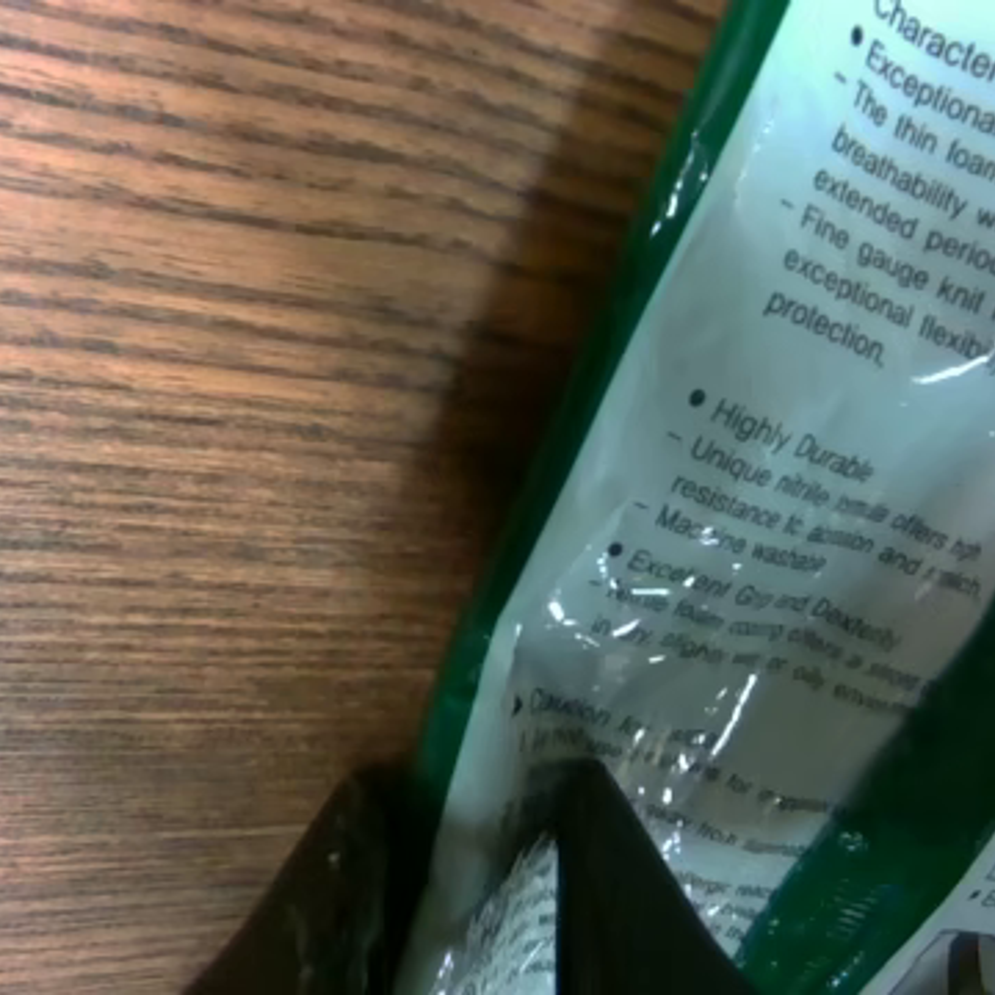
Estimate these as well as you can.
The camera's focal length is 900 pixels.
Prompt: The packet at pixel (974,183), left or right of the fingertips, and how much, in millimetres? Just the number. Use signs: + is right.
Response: 45

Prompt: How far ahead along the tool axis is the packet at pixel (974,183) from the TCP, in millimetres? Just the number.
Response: 11

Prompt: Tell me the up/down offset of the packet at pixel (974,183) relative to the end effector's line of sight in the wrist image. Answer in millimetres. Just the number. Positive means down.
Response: -63

